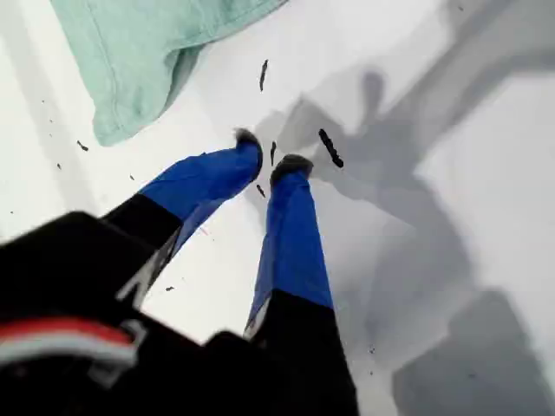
The spot at pixel (536, 302) is how far from the camera (centimeters)? 12.4 cm
Find the depth of the spot at pixel (373, 266). Use centimeters. 15.1 cm
Give me the depth of the spot at pixel (464, 305). Use centimeters. 13.6 cm
I'd like the distance from the camera to the spot at pixel (486, 369). Use centimeters. 13.8 cm
How distant is the spot at pixel (395, 56) from the spot at pixel (421, 284) (centimeters)? 7.3 cm
The spot at pixel (228, 211) — depth (centimeters)? 18.8 cm
How far from the camera would you say the spot at pixel (421, 284) is (centimeters)? 14.3 cm
